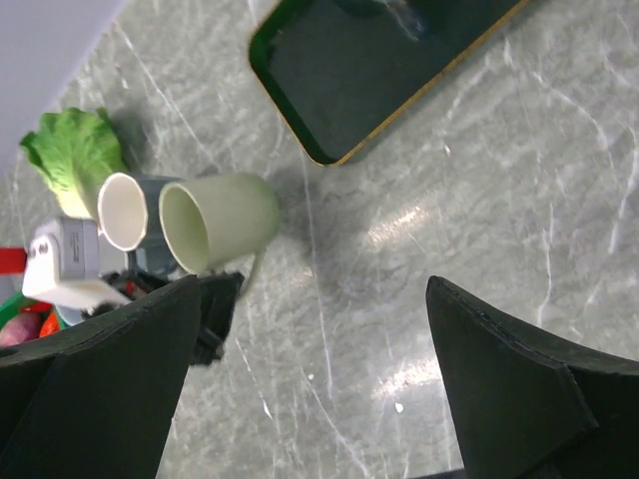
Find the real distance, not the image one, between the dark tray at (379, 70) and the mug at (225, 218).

Estimated: 20.7 cm.

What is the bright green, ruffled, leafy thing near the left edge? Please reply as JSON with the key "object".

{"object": "lettuce"}

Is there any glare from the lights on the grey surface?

Yes, there are a couple of bright reflections on the shiny grey surface.

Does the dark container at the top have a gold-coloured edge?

Yes, a gold-coloured edge runs along its rim.

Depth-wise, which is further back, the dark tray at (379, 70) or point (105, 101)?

The more distant is point (105, 101).

